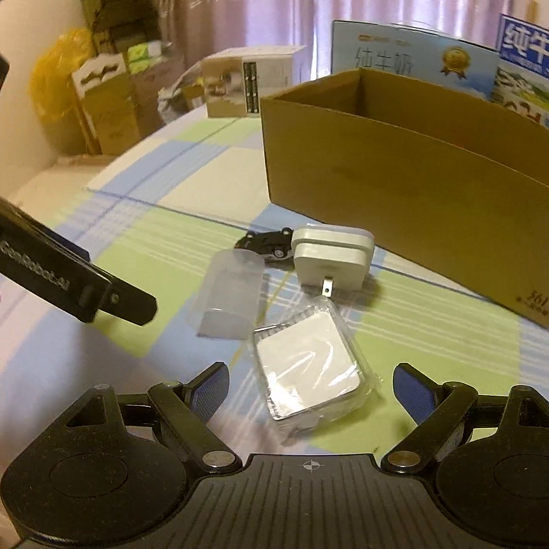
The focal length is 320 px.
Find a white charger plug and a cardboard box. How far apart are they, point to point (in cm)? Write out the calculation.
White charger plug: at (331, 256), depth ≈ 22.9 cm
Cardboard box: at (460, 186), depth ≈ 21.2 cm
Gap in the image plane ≈ 11.3 cm
Depth gap = 22.9 - 21.2 = 1.7 cm
Total distance = √(gap in the image plane² + depth gap²) = √(11.3² + 1.7²) = 11.4 cm
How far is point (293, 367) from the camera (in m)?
0.19
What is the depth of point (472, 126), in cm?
33.8
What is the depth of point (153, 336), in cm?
24.2
